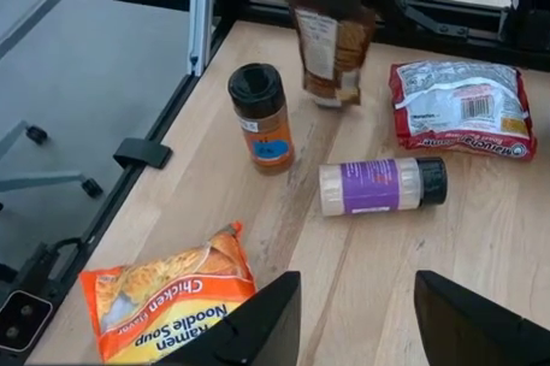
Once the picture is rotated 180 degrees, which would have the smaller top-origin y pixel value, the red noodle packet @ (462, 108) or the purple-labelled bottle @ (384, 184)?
the purple-labelled bottle
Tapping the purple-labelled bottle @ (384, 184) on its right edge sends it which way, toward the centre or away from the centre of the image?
toward the centre
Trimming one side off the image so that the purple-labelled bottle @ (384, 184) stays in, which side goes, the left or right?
left
